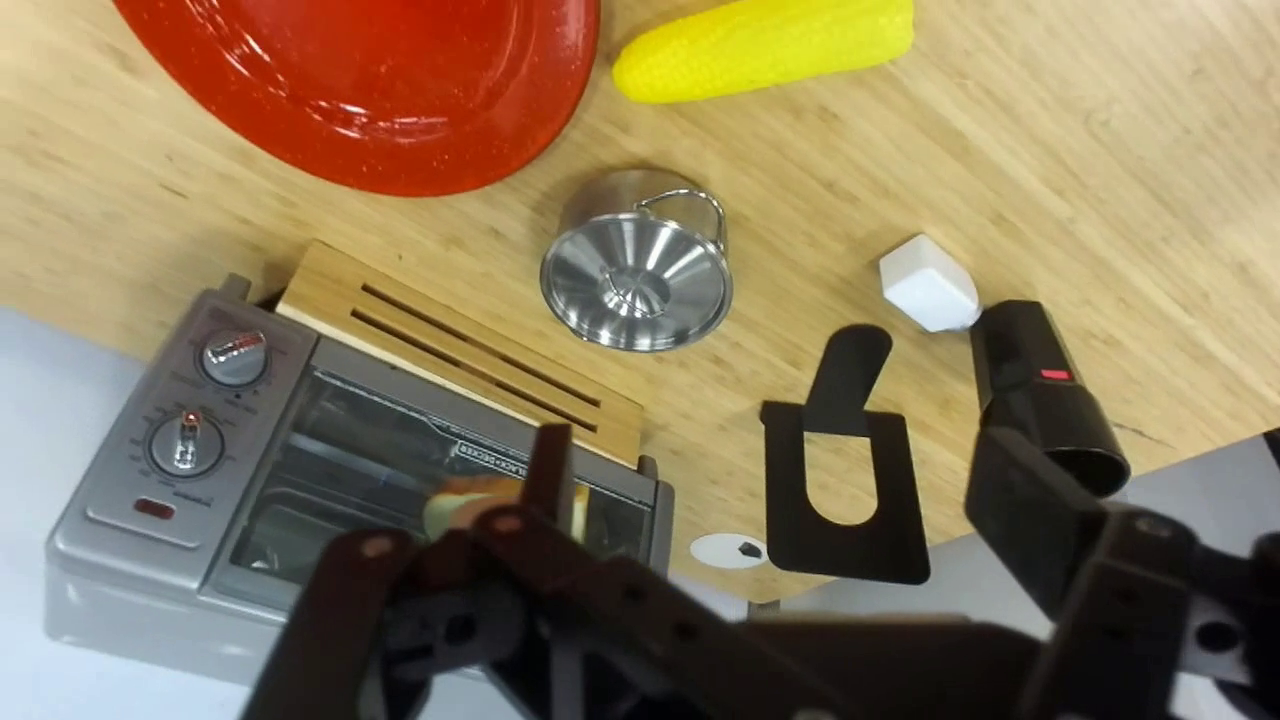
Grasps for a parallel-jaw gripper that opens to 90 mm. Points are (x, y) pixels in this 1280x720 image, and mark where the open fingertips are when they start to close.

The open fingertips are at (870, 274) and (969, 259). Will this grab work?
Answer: No

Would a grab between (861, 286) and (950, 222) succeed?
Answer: Yes

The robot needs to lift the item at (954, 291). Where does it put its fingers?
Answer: [[886, 309], [978, 235]]

